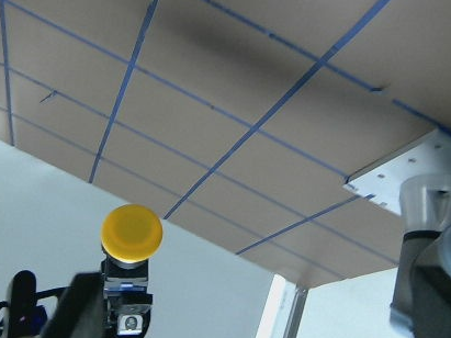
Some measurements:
(1) To center the gripper on the yellow cap at x=131, y=233, go left or right?
[A] left [B] right
Solution: [A] left
(2) How much more forward travel do the fingers need to be level with the yellow cap at x=131, y=233?
[A] 27.9 centimeters [B] 40.0 centimeters
Solution: [A] 27.9 centimeters
